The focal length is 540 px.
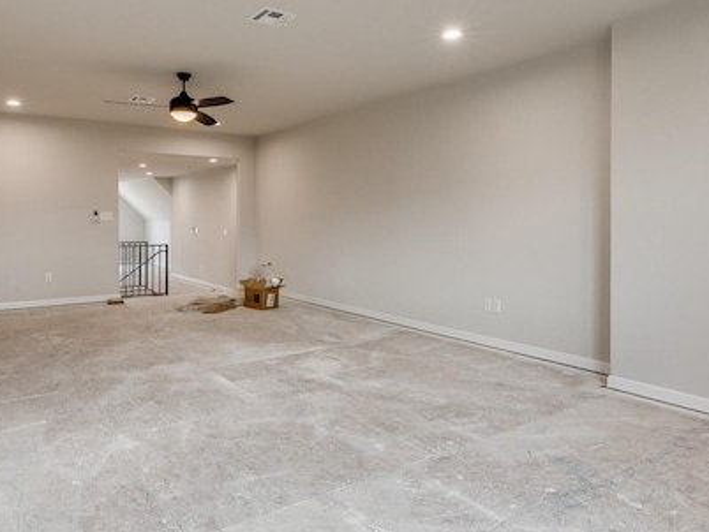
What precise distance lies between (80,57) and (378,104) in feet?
10.9

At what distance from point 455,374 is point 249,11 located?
314cm

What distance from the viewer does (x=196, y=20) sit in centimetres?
368

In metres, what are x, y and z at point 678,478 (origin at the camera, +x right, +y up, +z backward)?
(1.54, -1.00, -2.73)

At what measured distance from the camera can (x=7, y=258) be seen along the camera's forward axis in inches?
269

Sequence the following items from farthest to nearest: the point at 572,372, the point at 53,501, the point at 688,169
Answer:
the point at 572,372
the point at 688,169
the point at 53,501

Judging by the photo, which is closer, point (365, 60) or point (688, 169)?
point (688, 169)

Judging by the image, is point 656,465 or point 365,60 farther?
point 365,60

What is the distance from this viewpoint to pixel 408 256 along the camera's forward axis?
6.12 m

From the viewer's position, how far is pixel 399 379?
423cm

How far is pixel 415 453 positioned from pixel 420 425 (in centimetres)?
39

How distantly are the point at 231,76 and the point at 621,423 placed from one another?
14.3ft

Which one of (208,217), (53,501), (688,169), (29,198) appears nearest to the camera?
(53,501)

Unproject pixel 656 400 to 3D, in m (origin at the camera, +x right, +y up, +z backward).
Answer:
(2.04, -0.90, -3.83)

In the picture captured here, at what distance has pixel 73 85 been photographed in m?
5.35

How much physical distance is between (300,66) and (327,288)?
3.37 m

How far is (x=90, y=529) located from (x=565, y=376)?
3.48 metres

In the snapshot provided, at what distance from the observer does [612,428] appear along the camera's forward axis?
333 centimetres

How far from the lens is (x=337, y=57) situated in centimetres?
461

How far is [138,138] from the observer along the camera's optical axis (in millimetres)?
7653

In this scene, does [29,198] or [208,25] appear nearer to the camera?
[208,25]

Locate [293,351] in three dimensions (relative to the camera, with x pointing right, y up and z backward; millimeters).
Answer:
(-578, -784, -5045)

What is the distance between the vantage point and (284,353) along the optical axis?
16.3 feet
